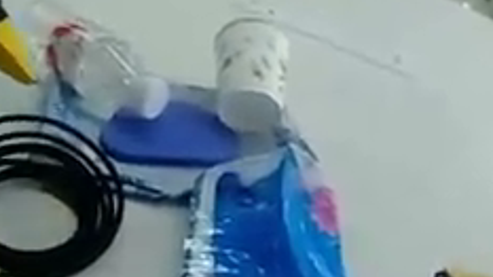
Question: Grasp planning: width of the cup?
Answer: about 5.6 centimeters

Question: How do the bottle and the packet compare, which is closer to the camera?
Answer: the packet

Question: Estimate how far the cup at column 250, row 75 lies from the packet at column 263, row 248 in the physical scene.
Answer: about 14.4 centimeters

